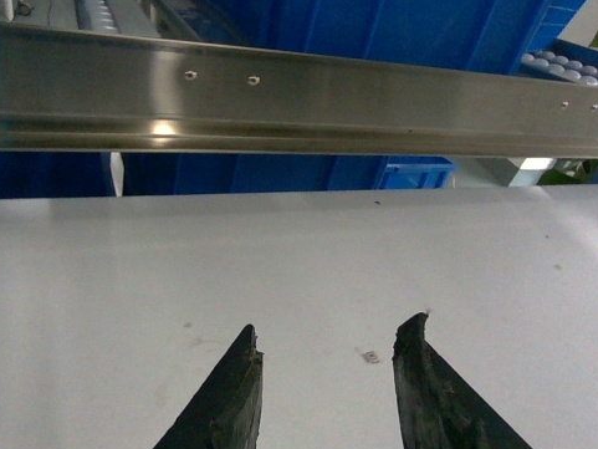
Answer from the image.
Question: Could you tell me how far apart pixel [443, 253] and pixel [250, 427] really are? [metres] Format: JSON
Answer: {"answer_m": 0.539}

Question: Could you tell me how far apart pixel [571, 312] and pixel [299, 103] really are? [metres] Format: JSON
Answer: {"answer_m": 0.396}

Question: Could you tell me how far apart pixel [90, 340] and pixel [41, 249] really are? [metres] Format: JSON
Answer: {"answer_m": 0.107}

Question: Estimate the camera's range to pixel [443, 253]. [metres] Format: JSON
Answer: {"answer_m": 0.595}

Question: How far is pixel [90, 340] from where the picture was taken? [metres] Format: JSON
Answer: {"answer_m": 0.377}

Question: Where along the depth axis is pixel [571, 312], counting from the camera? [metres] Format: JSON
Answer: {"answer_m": 0.577}

